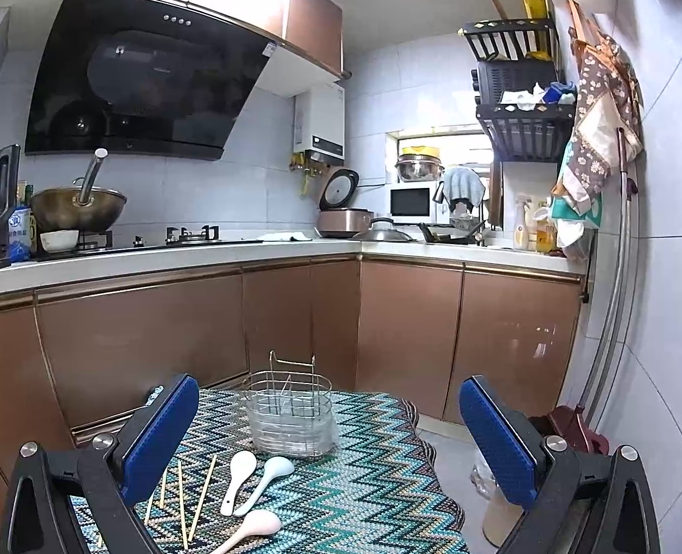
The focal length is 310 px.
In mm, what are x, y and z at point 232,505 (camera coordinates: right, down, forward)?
(-154, 327, 329)

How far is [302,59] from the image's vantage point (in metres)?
1.134

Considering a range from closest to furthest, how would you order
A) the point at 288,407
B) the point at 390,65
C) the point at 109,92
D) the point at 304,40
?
the point at 288,407
the point at 109,92
the point at 304,40
the point at 390,65

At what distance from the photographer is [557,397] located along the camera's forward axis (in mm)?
864

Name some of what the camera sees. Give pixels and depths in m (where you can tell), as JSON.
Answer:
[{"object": "wire utensil holder", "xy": [290, 412]}, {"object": "zigzag cloth", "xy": [371, 520], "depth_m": 0.323}]

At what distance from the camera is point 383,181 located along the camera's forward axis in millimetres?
1828

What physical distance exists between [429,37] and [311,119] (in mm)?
1023

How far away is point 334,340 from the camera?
1234mm

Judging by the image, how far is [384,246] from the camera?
1.243 meters

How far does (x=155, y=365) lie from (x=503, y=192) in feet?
5.448

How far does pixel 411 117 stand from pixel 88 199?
5.699 feet

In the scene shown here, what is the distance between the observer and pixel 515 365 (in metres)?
0.968

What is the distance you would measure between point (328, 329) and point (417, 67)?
5.566ft

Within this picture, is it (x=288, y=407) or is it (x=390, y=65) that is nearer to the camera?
(x=288, y=407)

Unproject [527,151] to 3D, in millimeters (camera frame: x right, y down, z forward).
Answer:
(881, -597, 1168)

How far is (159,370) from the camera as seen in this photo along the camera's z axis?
64.3 centimetres

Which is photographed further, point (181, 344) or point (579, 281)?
point (579, 281)

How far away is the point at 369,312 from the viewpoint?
1.326 metres
